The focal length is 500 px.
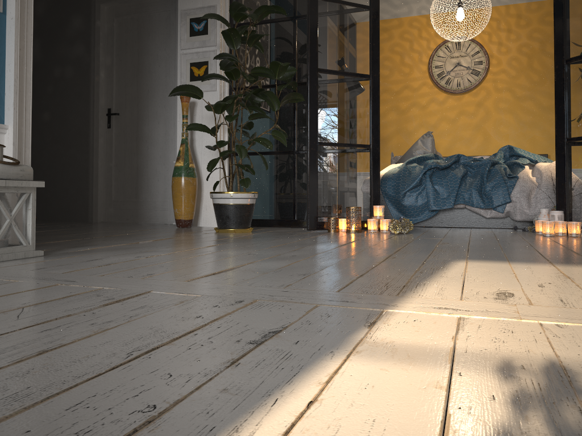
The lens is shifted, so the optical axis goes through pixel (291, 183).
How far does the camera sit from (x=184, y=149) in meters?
4.17

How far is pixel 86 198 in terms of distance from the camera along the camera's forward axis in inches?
202

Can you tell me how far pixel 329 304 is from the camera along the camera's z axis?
46.9 inches

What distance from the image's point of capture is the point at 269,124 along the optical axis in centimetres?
434

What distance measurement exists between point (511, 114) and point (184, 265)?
17.6ft

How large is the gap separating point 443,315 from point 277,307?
37 centimetres

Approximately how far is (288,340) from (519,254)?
1.74m

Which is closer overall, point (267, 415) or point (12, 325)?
point (267, 415)

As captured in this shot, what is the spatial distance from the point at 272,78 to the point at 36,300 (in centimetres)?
289

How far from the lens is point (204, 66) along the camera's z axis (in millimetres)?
4393

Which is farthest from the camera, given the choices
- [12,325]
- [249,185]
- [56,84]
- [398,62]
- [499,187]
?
[398,62]

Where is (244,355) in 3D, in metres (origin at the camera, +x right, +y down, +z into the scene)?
(-0.07, 0.28, 0.81)

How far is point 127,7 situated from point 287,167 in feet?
8.23

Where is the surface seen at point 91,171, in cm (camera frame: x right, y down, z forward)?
(-203, -13, 513)

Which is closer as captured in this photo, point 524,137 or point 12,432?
point 12,432

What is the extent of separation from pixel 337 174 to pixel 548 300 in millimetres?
2628

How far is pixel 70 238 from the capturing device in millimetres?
3063

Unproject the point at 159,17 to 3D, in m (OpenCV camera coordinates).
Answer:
(-1.31, -1.66, 5.02)

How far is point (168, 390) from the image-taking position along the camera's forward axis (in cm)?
66

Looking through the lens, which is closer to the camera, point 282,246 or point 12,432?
point 12,432

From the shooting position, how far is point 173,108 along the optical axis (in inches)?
194

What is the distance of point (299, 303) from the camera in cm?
121

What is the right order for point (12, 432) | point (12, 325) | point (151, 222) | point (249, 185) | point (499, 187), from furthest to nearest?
point (151, 222) → point (499, 187) → point (249, 185) → point (12, 325) → point (12, 432)
